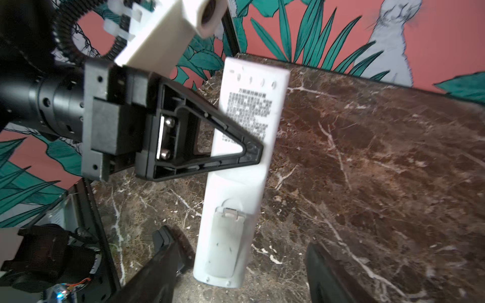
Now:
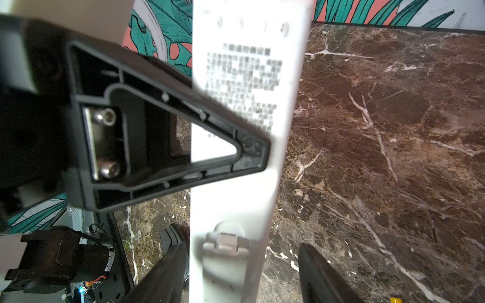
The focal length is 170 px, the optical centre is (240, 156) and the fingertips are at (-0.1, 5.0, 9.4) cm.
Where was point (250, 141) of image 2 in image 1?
[251, 144]
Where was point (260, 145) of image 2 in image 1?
[257, 147]
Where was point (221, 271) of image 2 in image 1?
[224, 234]
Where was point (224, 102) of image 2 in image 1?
[237, 121]
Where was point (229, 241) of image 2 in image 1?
[232, 212]
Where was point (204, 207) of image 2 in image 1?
[217, 187]
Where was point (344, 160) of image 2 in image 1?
[314, 174]
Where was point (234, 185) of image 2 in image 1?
[238, 173]
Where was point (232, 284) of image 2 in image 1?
[231, 246]
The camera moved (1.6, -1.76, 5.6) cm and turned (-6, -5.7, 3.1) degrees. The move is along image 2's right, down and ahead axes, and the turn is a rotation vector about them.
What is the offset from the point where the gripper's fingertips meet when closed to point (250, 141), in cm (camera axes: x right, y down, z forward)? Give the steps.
Same point in image 1: (251, 144)
Lens distortion: small
Corrected for the turn = (251, 144) rotated by (6, 5.7, -3.1) degrees = (267, 125)
Disparity in x = 267 - 250 = 17 px
Pixels from centre = 267 - 240 = 27 px
Depth = (focal length * move right - pixels from centre * move ahead) / disparity = (170 * 1.6 - 27 * 5.6) / 17 = (272 - 151.2) / 17 = 120.8 / 17 = 7.1 cm
Right of the camera = (x - centre x) * depth / focal length = (250 - 240) * 7.1 / 170 = 0.4 cm
Down from the camera = (y - centre y) * depth / focal length = (141 - 156) * 7.1 / 170 = -0.6 cm
From the fingertips = (right, down, depth) - fingertips = (0.4, -0.6, 7.1) - (-0.1, 5.0, 9.4) = (0.5, -5.6, -2.3) cm
Between the fingers? no
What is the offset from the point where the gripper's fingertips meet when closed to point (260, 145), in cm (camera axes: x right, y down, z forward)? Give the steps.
Same point in image 1: (257, 147)
Lens distortion: small, but non-square pixels can throw off triangulation
Depth by eye ~ 7.5 cm
Right of the camera = (x - centre x) * depth / focal length = (260 - 240) * 7.5 / 170 = 0.9 cm
Down from the camera = (y - centre y) * depth / focal length = (145 - 156) * 7.5 / 170 = -0.5 cm
From the fingertips = (right, down, depth) - fingertips = (0.9, -0.5, 7.5) - (-0.1, 5.0, 9.4) = (1.0, -5.5, -1.9) cm
Between the fingers? no
